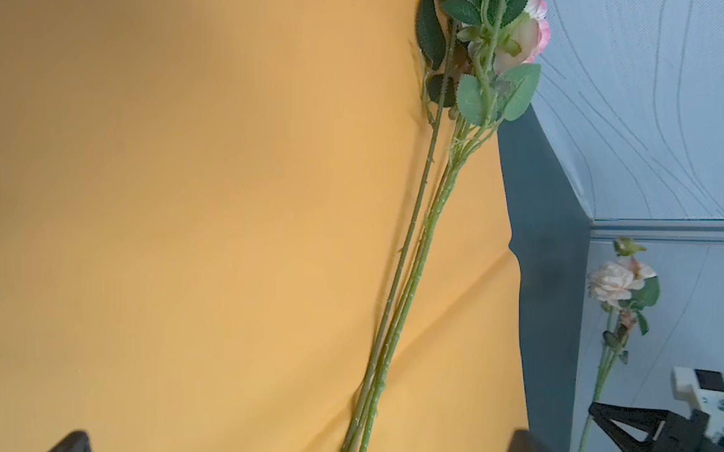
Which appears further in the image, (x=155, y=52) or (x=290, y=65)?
(x=290, y=65)

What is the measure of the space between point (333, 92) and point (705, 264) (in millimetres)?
757

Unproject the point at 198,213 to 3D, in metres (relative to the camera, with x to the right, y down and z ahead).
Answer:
(-0.081, -0.006, 0.197)

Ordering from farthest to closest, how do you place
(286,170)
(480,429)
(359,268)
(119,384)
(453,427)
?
1. (480,429)
2. (453,427)
3. (359,268)
4. (286,170)
5. (119,384)

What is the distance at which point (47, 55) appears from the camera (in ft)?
0.472

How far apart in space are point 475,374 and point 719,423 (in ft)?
1.015

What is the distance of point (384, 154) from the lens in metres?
0.320

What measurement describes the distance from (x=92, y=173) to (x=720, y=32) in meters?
0.577

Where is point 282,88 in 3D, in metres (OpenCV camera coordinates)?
(-0.048, -0.075, 0.239)

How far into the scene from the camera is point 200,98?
0.645 ft

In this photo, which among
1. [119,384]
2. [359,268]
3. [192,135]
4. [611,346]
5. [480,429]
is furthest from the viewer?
[611,346]

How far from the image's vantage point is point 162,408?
18.3 centimetres

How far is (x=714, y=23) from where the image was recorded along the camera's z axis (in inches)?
18.18

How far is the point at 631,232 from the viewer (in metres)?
0.811

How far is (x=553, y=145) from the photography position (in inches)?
26.23

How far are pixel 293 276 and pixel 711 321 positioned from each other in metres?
0.757

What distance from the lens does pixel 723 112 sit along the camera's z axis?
0.558 metres

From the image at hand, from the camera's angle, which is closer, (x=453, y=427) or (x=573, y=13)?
(x=453, y=427)

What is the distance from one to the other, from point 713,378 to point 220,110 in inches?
26.21

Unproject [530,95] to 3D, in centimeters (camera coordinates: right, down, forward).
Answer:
(14.3, -10.8, 39.4)

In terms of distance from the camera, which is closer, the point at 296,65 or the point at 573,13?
the point at 296,65

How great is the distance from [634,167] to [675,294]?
0.744ft

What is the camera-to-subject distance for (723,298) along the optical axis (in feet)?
2.424
